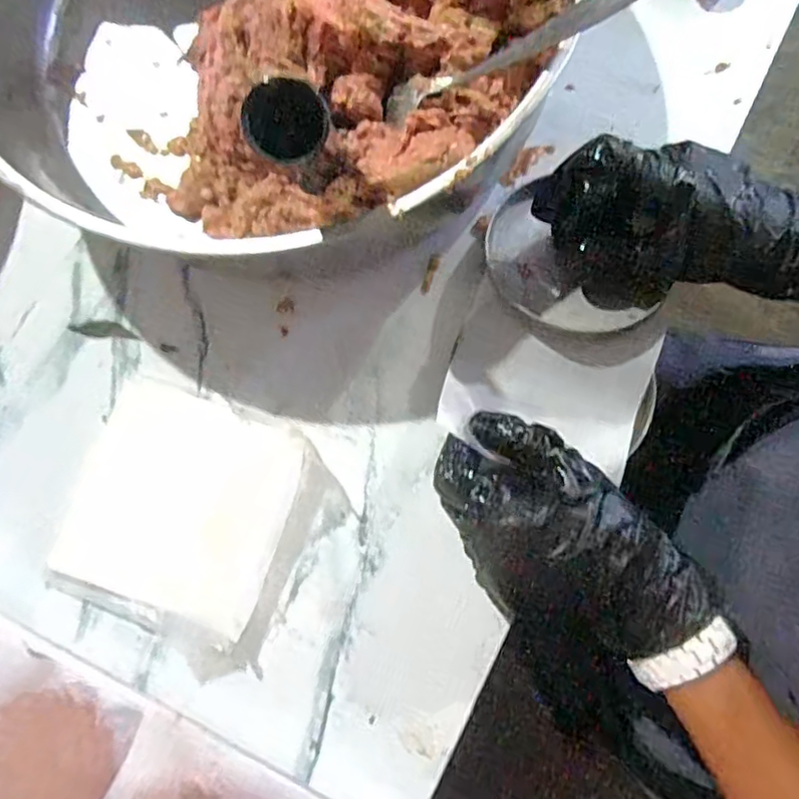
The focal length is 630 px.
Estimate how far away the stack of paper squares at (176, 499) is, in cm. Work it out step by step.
Opposite edges: (220, 402), (139, 616)
True size ≈ 13.4 cm
Size in pixels = √((220 − 139)² + (616 − 402)²) = 229 px
Depth = focal length × true size ÷ size in pixels = 630 × 13.4 ÷ 229 = 36.9 cm
